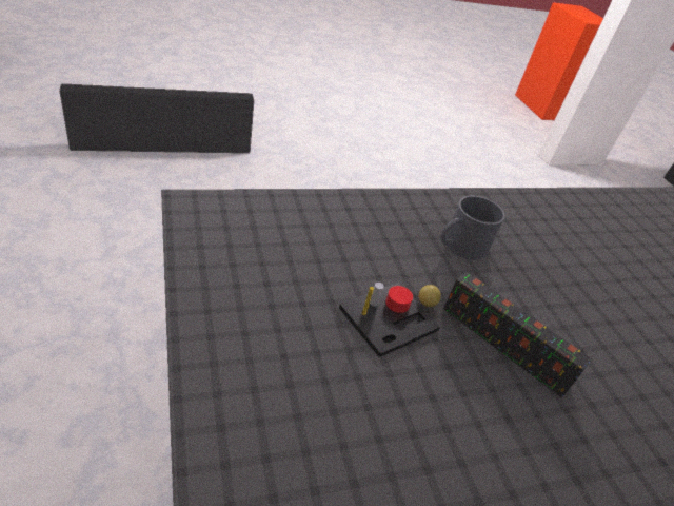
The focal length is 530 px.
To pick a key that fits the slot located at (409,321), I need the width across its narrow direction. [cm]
2 centimetres

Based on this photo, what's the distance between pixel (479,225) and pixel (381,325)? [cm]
28 centimetres

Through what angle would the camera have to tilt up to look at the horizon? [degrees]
40 degrees

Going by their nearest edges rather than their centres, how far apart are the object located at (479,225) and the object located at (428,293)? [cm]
13 centimetres

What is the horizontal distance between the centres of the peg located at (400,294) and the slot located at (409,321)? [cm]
4 centimetres

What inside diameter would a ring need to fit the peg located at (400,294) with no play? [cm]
4 centimetres

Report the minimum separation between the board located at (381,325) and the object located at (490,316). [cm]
4 centimetres

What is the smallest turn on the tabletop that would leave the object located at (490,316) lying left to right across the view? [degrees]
44 degrees

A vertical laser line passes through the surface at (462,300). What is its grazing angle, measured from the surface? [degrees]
0 degrees

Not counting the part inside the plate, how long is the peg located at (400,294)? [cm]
2 centimetres

